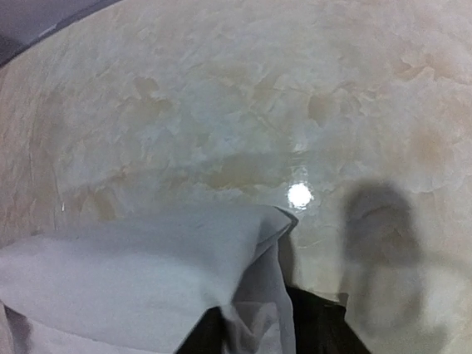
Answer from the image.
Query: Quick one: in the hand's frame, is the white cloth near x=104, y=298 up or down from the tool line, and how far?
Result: down 0.061 m
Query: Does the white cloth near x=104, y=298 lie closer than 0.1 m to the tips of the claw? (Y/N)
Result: N
